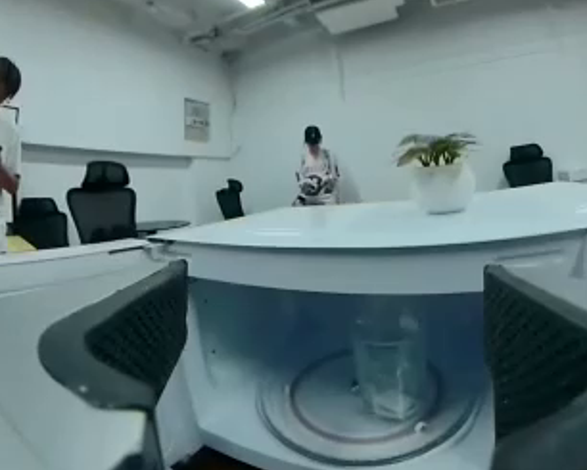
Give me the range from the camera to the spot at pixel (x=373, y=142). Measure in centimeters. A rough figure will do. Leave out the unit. 335
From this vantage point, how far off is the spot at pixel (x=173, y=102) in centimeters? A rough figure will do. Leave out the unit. 344
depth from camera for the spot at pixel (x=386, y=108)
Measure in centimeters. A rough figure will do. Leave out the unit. 316
